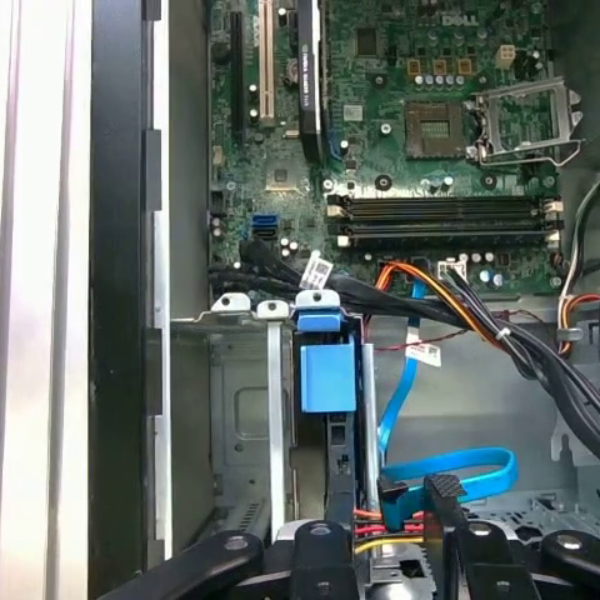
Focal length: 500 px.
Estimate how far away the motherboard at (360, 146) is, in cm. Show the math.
Physical size ≈ 24.0 cm
Edges: (212, 146), (558, 148)
Apparent size = √((558 - 212)² + (148 - 146)²) = 346 px
Depth = focal length · physical size / apparent size = 500 · 24.0 / 346 = 34.7 cm
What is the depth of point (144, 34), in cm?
18.9
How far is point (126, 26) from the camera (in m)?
0.187
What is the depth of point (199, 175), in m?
0.323
